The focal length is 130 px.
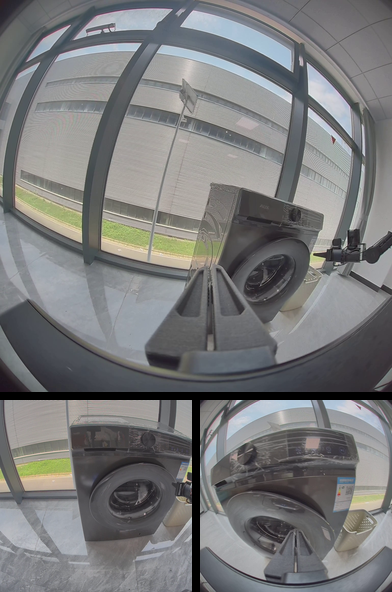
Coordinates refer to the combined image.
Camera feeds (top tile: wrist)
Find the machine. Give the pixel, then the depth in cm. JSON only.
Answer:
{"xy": [264, 240], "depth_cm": 49.3}

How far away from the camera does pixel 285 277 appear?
573 mm

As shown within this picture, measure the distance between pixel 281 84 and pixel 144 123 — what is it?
4.583 feet

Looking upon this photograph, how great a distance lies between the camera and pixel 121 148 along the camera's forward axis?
36.15 inches

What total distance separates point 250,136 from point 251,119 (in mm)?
154

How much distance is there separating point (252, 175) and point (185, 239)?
0.77 m

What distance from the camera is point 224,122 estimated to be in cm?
97.1

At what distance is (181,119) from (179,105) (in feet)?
0.42

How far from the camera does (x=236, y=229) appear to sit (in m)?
0.46

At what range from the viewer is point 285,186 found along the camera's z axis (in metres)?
1.01

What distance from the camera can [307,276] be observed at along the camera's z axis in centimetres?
85.1

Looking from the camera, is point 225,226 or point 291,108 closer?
point 225,226

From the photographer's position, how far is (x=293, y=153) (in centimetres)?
95.5

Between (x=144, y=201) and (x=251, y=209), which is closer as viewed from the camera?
(x=251, y=209)

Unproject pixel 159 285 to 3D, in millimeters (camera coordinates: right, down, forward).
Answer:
(-291, 688, 904)

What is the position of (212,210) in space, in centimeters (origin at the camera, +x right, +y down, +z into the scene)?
(8.3, 7.3, 63.9)

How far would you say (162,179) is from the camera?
981mm
